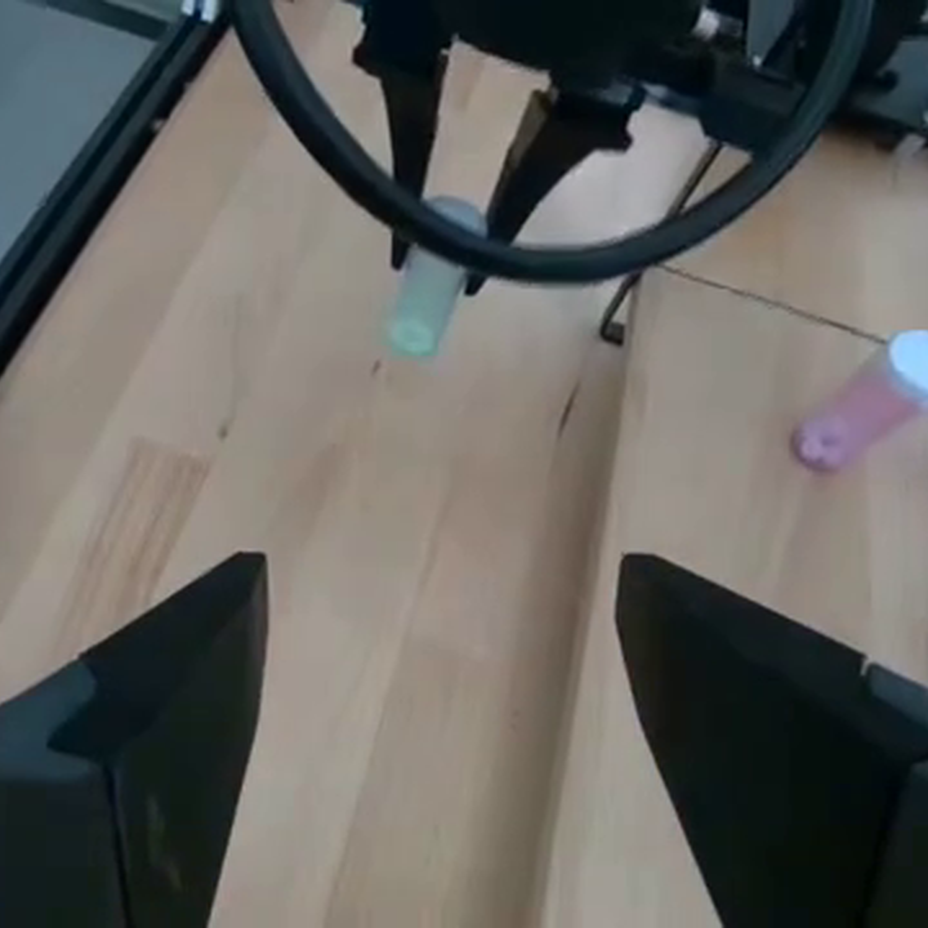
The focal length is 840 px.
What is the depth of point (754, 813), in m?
0.080
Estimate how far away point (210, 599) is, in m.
0.093
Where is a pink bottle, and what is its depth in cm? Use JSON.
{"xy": [911, 377], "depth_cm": 27.9}
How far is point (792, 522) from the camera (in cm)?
31.8
